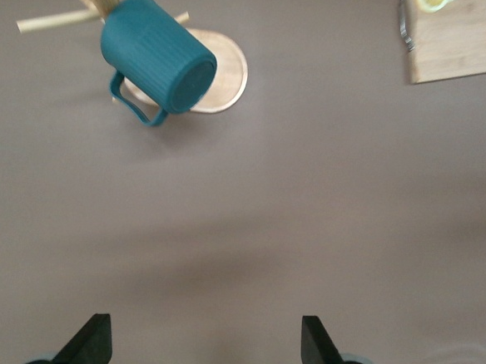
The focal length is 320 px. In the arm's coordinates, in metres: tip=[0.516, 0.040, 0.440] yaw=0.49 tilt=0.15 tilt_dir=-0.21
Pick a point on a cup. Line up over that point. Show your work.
Cup: pixel (151, 50)
Where the gripper would land: (194, 189)
Offset right in the picture ≈ -0.038 m
Offset up in the picture ≈ 0.178 m
Picture right, in the arm's axes = (cos(yaw), sin(yaw)) = (cos(0.49), sin(0.49)) = (0.882, 0.471)
Picture up, in the arm's axes = (-sin(yaw), cos(yaw)) = (-0.471, 0.882)
Move = offset right * picture right + offset up * picture up = -0.038 * (0.882, 0.471) + 0.178 * (-0.471, 0.882) = (-0.117, 0.139) m
Target = tip + move = (0.516, 0.040) + (-0.117, 0.139) = (0.399, 0.179) m
Length of the move = sqrt((-0.117)^2 + 0.139^2) = 0.182 m
Lined up before the move (within 0.02 m)? 0.182 >= 0.02, so no
